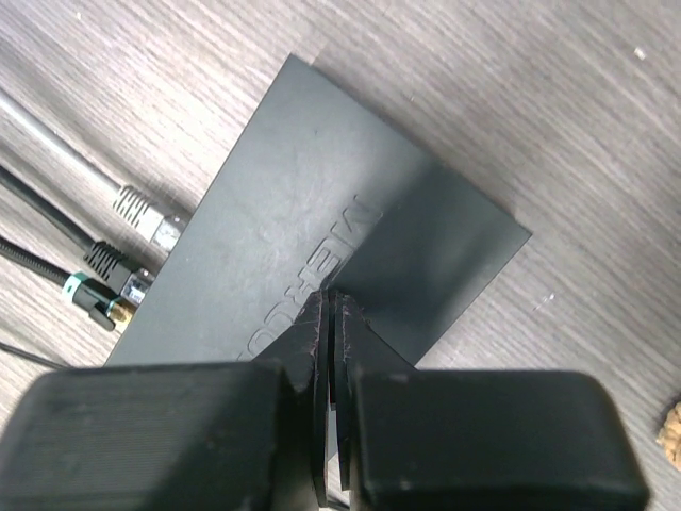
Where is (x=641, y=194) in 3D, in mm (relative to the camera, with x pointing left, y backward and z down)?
(-111, -152, -22)

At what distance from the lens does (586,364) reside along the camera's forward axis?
0.170 meters

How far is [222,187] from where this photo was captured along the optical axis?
5.86 inches

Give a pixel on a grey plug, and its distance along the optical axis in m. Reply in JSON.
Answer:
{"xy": [139, 213], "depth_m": 0.165}

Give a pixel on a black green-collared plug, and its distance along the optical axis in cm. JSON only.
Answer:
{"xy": [104, 293], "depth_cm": 17.7}

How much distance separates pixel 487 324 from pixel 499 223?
5.3cm

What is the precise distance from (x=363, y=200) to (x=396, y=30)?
66 mm

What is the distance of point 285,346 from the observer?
0.306ft

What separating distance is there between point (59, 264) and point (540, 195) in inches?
8.43

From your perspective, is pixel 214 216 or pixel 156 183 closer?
pixel 214 216

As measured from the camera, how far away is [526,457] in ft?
0.100

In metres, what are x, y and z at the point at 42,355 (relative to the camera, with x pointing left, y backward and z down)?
(0.153, -0.209, 0.051)

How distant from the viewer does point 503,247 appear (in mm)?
139

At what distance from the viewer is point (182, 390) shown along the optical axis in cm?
3.4

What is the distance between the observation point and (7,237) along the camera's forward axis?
196 mm

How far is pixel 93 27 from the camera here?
16.7cm

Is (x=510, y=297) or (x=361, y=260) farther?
(x=510, y=297)

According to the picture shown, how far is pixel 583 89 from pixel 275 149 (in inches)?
4.40
